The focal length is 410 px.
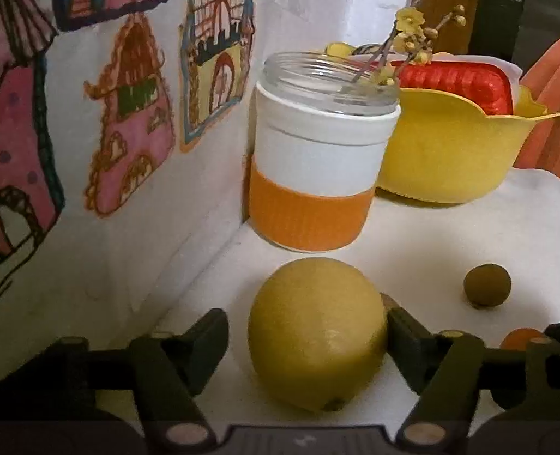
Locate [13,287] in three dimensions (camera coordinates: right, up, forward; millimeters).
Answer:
(-69, -16, 87)

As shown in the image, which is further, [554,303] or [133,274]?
[554,303]

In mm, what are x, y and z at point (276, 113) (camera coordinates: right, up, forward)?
(-2, 59, 203)

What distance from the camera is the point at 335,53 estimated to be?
0.358 metres

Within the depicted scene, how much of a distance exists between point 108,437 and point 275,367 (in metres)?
0.085

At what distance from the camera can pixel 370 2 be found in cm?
41.0

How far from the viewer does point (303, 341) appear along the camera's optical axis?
13.2 cm

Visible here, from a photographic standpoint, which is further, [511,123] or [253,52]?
[511,123]

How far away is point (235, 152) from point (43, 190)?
0.145 meters

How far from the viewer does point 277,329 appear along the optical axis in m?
0.138

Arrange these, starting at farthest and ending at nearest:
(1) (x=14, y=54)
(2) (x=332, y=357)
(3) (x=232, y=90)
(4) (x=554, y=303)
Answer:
(4) (x=554, y=303) > (3) (x=232, y=90) > (2) (x=332, y=357) > (1) (x=14, y=54)

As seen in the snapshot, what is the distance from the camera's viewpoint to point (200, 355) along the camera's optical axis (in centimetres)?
11.2

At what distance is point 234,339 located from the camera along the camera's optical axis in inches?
7.22

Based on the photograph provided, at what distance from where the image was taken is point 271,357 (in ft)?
0.452

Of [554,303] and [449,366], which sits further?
[554,303]

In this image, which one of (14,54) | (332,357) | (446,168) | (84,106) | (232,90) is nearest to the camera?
(14,54)

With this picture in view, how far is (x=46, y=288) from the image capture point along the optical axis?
98 millimetres

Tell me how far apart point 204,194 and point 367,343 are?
110 millimetres

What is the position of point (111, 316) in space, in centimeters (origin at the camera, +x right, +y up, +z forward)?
(-5.8, -3.1, 12.9)

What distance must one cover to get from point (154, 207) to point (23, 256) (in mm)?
62

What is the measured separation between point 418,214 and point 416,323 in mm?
187

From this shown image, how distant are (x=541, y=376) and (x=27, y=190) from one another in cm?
12.5

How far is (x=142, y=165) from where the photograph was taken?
0.130 meters
